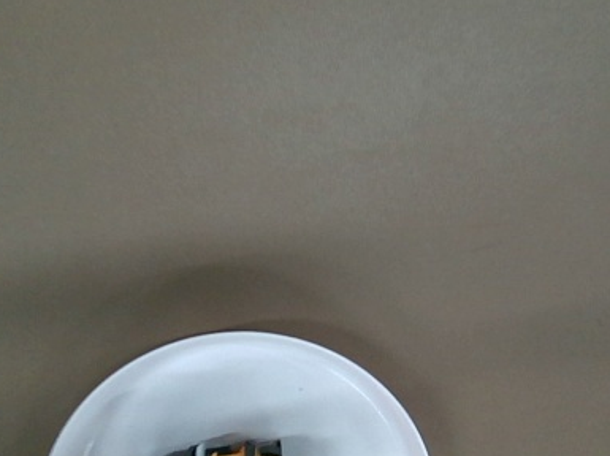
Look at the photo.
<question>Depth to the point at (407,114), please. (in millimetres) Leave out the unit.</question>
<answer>288</answer>
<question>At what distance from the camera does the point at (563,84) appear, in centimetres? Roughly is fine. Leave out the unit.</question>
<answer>29</answer>
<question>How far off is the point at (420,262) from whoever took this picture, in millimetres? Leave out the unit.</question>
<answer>293</answer>
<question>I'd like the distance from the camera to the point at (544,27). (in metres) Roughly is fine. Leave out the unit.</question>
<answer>0.29</answer>
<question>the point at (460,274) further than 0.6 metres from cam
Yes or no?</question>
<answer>no</answer>
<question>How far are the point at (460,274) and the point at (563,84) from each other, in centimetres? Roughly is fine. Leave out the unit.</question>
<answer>10</answer>
